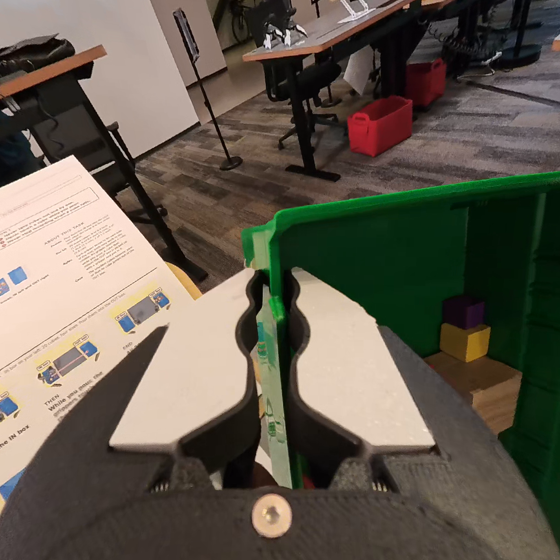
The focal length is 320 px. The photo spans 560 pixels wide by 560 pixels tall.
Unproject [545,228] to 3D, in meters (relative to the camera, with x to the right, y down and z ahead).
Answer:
(0.167, -0.031, 0.205)

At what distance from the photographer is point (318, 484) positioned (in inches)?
6.01

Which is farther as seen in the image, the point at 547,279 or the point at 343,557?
the point at 547,279

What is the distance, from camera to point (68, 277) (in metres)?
0.35

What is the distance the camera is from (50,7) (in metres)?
3.22

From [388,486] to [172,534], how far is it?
3.8 centimetres

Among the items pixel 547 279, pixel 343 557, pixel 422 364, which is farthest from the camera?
pixel 547 279

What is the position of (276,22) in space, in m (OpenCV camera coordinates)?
(-0.031, -1.650, 2.145)

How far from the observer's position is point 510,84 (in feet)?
9.47

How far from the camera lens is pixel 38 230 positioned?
0.38 metres

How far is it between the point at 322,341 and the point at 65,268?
371 millimetres

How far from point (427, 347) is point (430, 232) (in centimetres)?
9.1

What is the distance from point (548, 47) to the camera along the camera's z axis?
10.668ft

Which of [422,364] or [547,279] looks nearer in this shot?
[422,364]

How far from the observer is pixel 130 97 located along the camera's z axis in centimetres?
391.0

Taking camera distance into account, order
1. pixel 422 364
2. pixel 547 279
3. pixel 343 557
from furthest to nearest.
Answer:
pixel 547 279 → pixel 422 364 → pixel 343 557

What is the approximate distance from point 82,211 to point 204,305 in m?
0.38

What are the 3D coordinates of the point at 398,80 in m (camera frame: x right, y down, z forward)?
(1.020, -1.723, 2.886)

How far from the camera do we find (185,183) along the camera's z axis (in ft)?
10.69

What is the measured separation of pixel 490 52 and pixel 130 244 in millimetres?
4247

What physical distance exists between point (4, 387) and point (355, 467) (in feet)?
1.27

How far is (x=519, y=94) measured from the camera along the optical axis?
2.71 m
